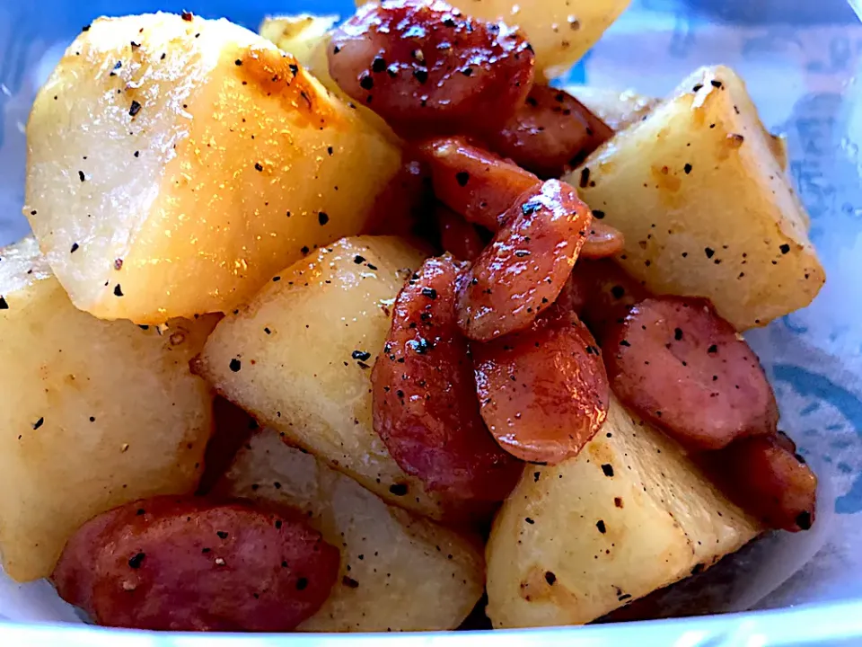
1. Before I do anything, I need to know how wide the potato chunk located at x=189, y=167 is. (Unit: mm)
Roughly 33 millimetres
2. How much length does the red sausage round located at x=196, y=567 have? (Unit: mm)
Roughly 30 millimetres
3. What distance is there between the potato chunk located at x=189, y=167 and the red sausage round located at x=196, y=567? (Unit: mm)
Roughly 43 millimetres
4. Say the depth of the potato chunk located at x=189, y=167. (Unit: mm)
Roughly 139 millimetres
